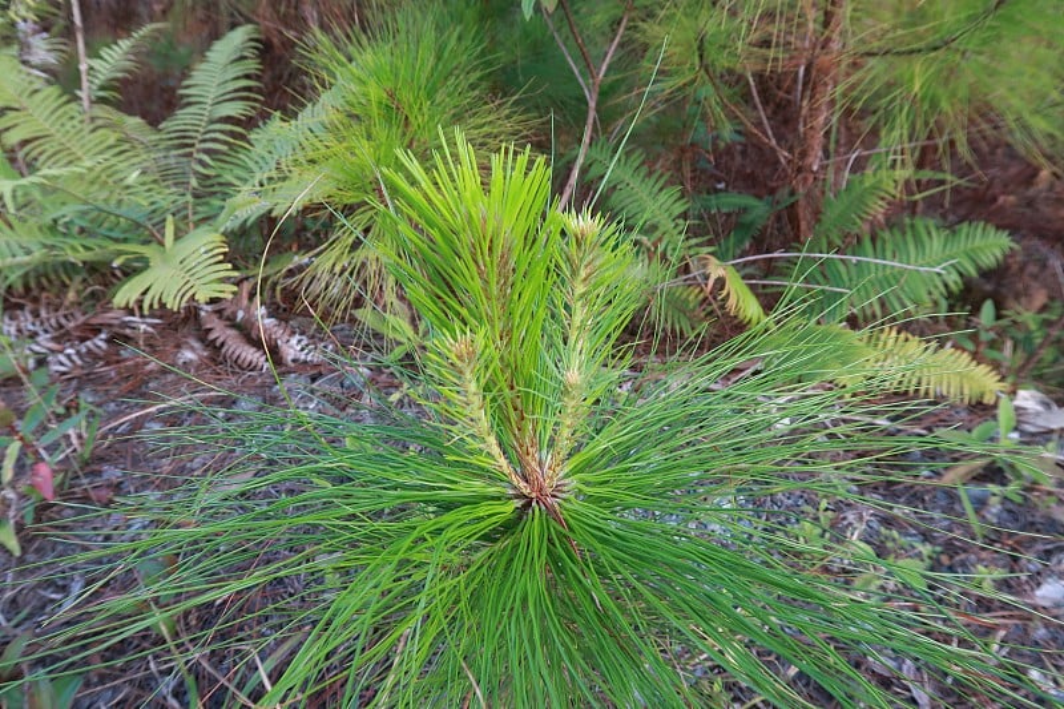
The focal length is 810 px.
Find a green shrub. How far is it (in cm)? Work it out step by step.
Pixel: (543, 504)
Opposite edges: (72, 560), (974, 584)
Apparent size = sqrt((974 - 72)^2 + (584 - 560)^2) = 902 px
Real size: about 56.3 cm
Distance = focal length * real size / apparent size = 810 * 56.3 / 902 = 50.6 cm
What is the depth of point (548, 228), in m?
0.424
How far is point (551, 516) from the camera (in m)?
0.503
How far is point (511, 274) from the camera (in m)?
0.434
